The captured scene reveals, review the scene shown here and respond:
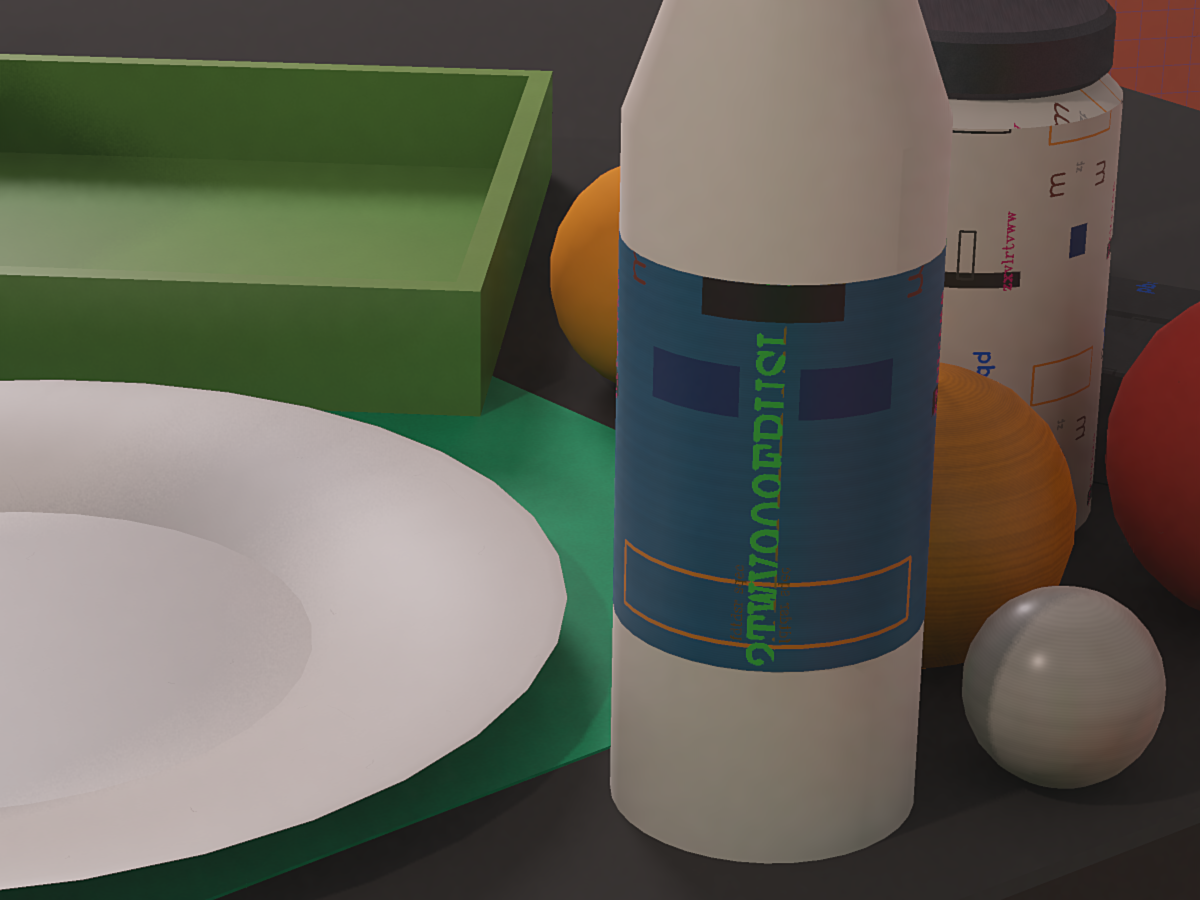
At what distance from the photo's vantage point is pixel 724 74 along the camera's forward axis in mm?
529

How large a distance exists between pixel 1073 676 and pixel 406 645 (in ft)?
0.464

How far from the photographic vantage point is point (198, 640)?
65.4 cm

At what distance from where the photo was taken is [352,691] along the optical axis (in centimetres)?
62.1

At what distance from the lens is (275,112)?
0.987 metres

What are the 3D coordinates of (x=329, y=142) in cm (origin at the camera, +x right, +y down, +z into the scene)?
(-8.7, -9.9, 98.9)

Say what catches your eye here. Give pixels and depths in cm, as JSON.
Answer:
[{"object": "ball", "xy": [1063, 687], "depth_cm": 58.4}]

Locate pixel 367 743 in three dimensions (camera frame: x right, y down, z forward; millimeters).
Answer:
(-45, 57, 590)

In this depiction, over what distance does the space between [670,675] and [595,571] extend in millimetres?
131

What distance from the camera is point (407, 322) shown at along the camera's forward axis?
2.566 ft

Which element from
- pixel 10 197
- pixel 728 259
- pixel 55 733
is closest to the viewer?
pixel 728 259

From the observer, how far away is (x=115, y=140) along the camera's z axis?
3.260ft

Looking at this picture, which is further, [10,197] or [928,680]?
[10,197]

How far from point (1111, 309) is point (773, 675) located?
0.843ft

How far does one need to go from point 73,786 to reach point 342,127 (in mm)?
430

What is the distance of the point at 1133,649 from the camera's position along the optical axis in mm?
590

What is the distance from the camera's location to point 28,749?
60.6 cm

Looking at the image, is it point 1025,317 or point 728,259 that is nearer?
point 728,259
